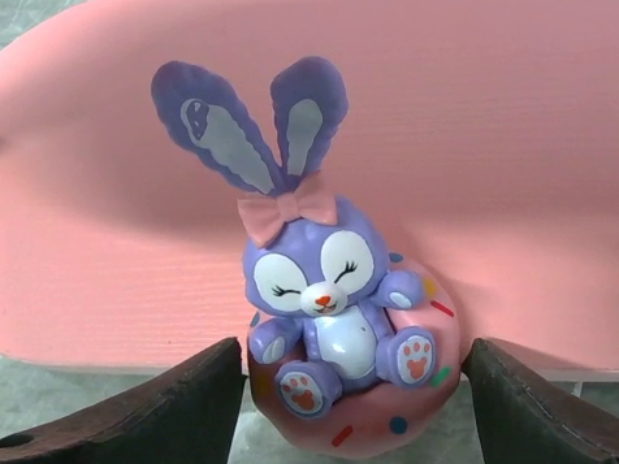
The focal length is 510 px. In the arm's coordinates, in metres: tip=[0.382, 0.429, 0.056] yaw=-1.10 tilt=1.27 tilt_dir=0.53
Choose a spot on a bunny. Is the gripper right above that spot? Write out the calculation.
Bunny: at (317, 273)
Going straight down, the gripper lands at: (354, 353)
Offset right in the picture ≈ -0.002 m
Offset up in the picture ≈ 0.010 m
Picture right, in the arm's axes = (cos(yaw), sin(yaw)) = (cos(-1.10), sin(-1.10)) = (0.454, -0.891)
Picture up, in the arm's axes = (-sin(yaw), cos(yaw)) = (0.891, 0.454)
Move = offset right × picture right + offset up × picture up = -0.002 × (0.454, -0.891) + 0.010 × (0.891, 0.454) = (0.008, 0.006) m
Goal = tip + move = (0.382, 0.429) + (0.008, 0.006) = (0.390, 0.435) m
Length of the move = √(0.008² + 0.006²) = 0.010 m
Lined up (within 0.02 m)? 0.010 < 0.02, so yes
